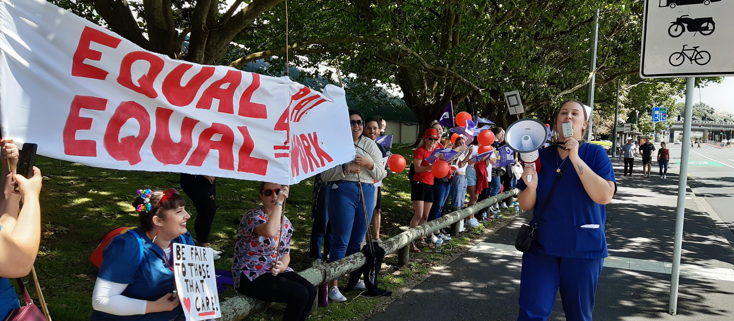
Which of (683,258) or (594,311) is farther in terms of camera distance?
(683,258)

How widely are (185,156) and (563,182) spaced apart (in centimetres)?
218

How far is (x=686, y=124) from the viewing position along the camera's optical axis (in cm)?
465

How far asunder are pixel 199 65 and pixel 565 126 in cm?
216

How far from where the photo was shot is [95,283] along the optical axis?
2590 mm

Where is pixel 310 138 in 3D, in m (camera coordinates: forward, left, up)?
(3.84, 0.42, 0.16)

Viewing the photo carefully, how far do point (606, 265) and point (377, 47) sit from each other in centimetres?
718

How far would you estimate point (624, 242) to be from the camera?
773 centimetres

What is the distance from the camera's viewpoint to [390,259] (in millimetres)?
6341

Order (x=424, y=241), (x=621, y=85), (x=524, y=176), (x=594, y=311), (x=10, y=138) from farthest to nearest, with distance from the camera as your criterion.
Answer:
(x=621, y=85) > (x=424, y=241) > (x=594, y=311) > (x=524, y=176) > (x=10, y=138)

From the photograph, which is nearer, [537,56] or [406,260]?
[406,260]

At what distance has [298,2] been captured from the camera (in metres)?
13.1

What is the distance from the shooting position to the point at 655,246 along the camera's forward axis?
293 inches

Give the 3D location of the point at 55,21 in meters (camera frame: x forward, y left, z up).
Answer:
(2.31, 1.39, 0.62)

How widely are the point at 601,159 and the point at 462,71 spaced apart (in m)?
10.1

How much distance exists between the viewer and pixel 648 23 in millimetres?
4656

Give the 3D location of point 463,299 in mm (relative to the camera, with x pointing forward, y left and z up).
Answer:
(4849, -927, -1328)

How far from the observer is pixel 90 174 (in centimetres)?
931

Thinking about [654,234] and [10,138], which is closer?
[10,138]

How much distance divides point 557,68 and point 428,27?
9.68 metres

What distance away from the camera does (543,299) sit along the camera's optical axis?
2.97m

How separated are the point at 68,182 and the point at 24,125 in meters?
7.01

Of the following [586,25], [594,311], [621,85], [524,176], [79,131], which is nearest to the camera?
[79,131]
